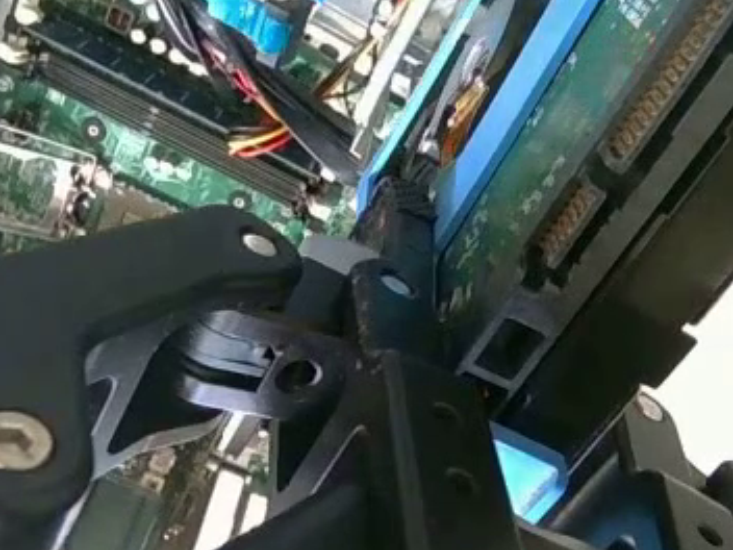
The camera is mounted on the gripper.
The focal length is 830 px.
How far is the point at (340, 121) from where the picture was taken? Tell me briefly.
=> Close to 32.2 centimetres.
The point at (725, 353) is how far from the point at (325, 405)? Tell me briefly.
=> Just about 40.2 centimetres.
The point at (527, 290) is less than 5 centimetres from camera, true?
=> No.
